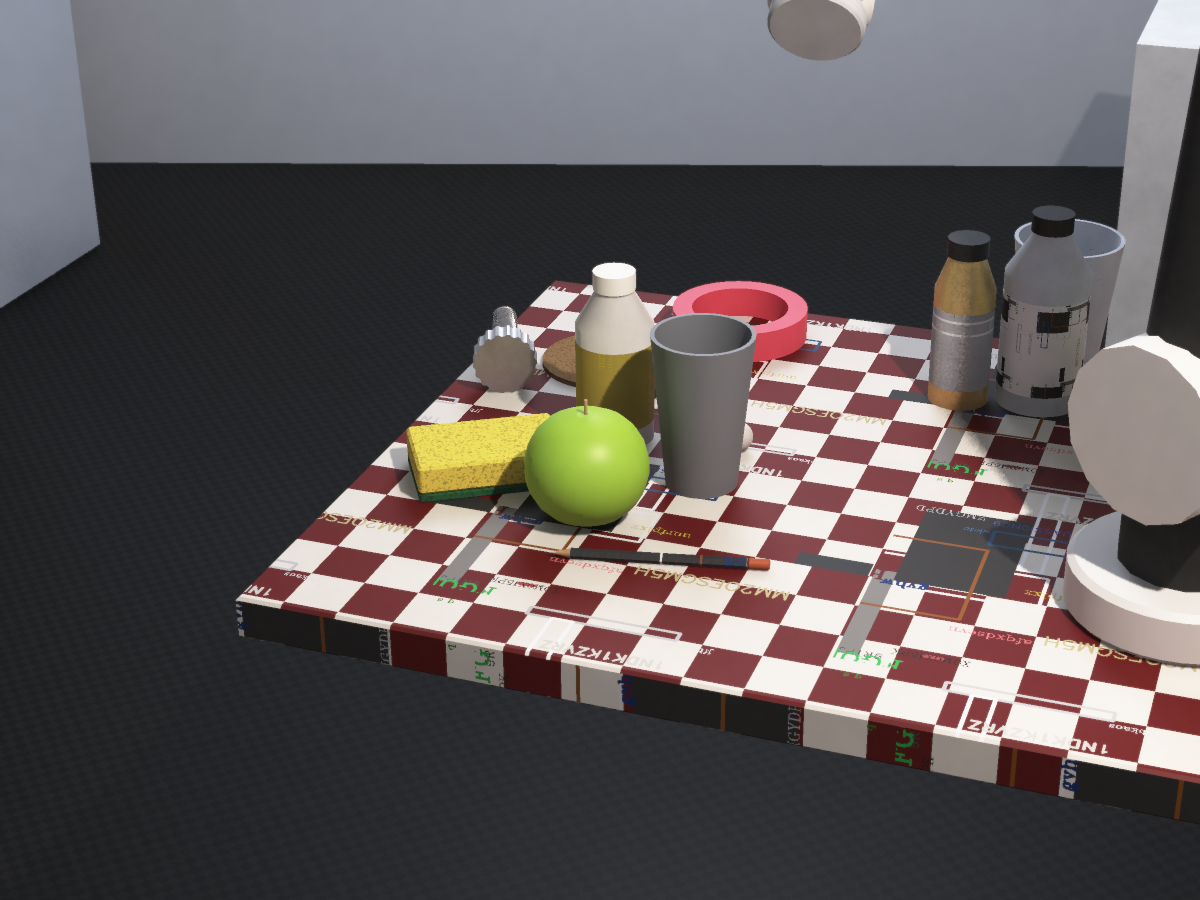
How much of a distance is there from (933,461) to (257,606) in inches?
19.05

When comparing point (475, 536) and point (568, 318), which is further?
point (568, 318)

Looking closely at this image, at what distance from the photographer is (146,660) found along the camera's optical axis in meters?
2.546

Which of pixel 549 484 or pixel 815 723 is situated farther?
pixel 549 484

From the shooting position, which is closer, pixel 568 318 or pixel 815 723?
pixel 815 723

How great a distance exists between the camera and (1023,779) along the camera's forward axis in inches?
47.09

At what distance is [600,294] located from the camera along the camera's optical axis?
1478mm

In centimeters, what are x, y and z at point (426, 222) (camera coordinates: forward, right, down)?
(384.2, -31.2, -40.9)

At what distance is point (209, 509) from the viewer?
9.456ft

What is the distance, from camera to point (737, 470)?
1457 millimetres

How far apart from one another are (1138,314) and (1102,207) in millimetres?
972

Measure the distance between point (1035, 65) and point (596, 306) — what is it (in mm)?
2707

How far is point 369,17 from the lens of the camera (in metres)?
4.000

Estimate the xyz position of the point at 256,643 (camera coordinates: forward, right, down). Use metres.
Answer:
(2.577, -0.415, 0.234)

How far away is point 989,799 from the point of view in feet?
7.485

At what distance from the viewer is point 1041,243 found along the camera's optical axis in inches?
59.70

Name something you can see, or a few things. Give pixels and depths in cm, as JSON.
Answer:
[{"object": "cup", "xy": [702, 399], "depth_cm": 140.8}, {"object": "sponge", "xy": [470, 457], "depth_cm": 145.1}]

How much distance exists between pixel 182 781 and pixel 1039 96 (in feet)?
7.721
